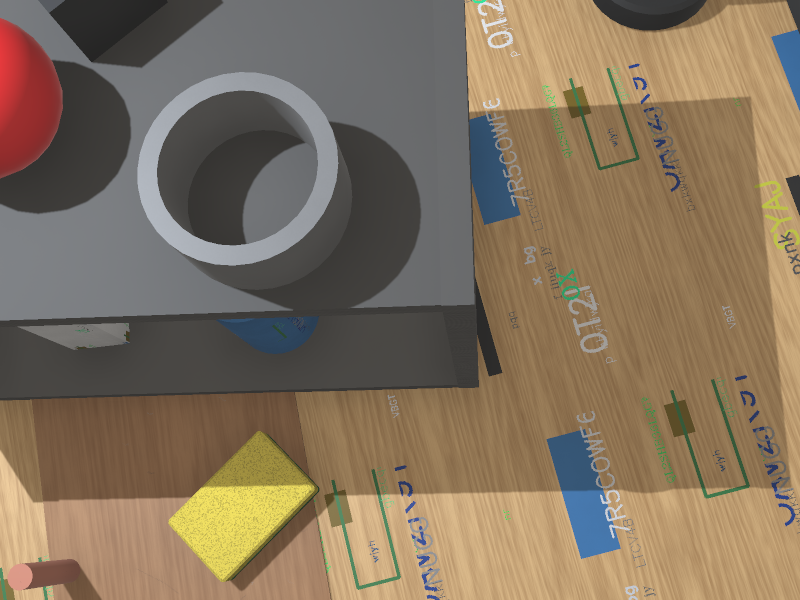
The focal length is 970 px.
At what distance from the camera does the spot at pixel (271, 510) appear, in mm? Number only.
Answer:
738
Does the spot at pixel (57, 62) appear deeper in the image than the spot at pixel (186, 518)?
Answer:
no
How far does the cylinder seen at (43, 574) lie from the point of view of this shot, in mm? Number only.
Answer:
703
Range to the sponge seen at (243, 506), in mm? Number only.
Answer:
740
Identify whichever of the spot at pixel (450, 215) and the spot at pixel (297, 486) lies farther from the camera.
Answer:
spot at pixel (297, 486)
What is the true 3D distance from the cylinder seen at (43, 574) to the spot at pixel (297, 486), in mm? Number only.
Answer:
193
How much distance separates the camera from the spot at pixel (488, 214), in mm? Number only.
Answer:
804
